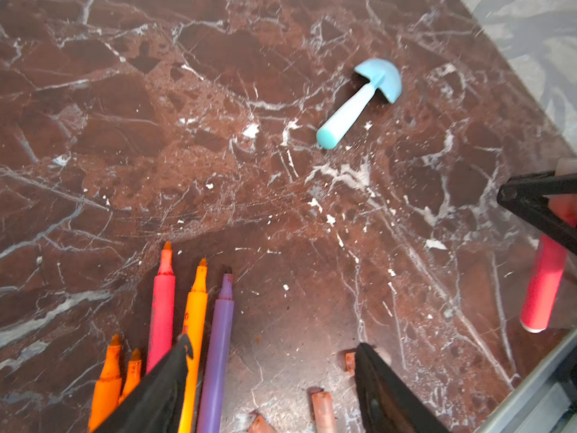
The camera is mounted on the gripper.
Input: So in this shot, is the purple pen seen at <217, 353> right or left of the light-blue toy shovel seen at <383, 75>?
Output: left
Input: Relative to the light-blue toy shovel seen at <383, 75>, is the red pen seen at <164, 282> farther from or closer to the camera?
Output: closer
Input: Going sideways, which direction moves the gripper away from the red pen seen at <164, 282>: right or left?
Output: right
